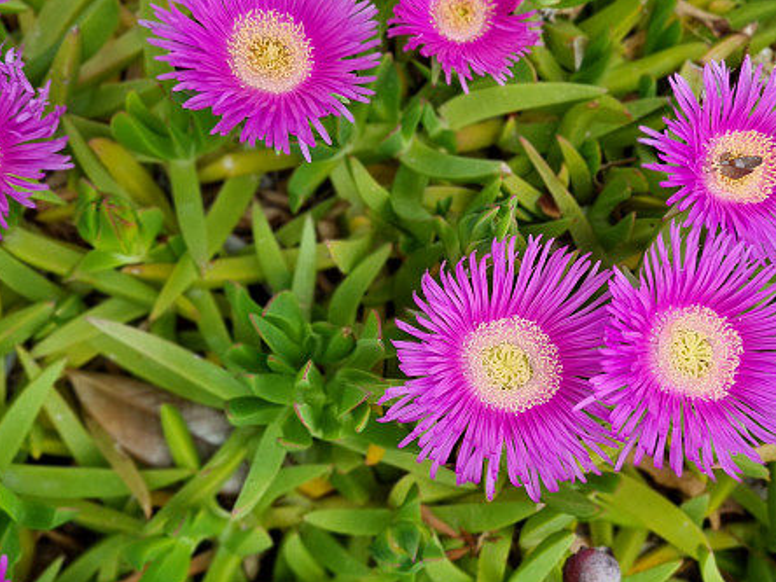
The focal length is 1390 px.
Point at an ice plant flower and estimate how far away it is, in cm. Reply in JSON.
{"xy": [504, 366], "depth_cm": 49.7}
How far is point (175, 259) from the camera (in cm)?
56.1
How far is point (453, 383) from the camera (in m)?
0.492
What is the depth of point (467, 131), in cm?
57.2
